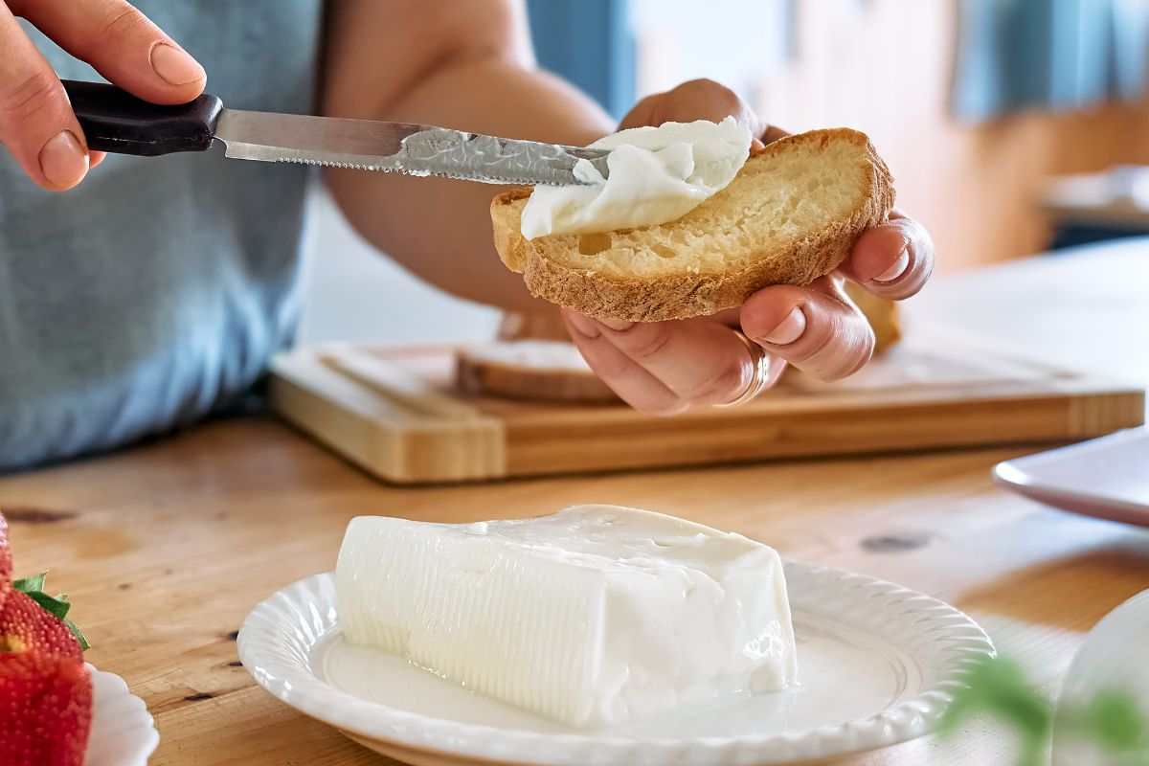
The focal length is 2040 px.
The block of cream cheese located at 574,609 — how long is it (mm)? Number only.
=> 116
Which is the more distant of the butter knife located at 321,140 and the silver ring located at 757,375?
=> silver ring
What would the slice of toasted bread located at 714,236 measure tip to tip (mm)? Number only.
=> 111
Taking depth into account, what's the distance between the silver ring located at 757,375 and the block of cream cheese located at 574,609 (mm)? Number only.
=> 197
